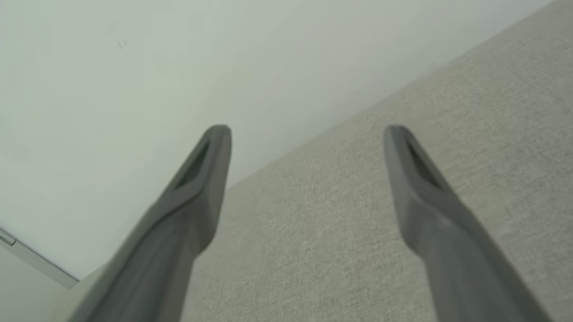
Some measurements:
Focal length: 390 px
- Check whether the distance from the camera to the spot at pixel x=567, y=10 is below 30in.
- Yes
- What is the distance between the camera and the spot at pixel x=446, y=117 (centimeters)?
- About 34.1cm
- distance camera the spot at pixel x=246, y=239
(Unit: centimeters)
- About 41.2cm
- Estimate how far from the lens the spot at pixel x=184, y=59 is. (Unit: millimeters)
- About 660mm
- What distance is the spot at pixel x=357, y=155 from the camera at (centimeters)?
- About 39.3cm
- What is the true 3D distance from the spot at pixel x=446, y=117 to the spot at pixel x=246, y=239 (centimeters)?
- About 23.2cm
